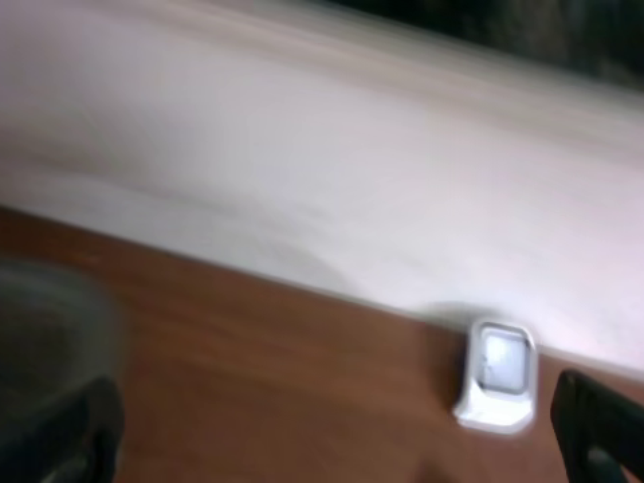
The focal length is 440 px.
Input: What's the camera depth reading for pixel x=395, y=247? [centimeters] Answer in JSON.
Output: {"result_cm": 55.6}
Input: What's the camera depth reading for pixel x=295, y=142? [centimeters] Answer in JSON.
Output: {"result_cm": 45.8}
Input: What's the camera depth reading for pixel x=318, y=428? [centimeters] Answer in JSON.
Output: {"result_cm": 54.6}
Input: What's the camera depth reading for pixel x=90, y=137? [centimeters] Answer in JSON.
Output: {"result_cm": 51.7}
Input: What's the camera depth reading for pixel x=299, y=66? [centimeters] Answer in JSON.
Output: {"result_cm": 38.9}
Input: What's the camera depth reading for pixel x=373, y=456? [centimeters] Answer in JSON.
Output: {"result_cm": 53.6}
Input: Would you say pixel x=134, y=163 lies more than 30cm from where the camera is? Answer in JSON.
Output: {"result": true}
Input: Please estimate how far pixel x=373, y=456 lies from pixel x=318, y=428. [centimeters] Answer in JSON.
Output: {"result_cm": 7.6}
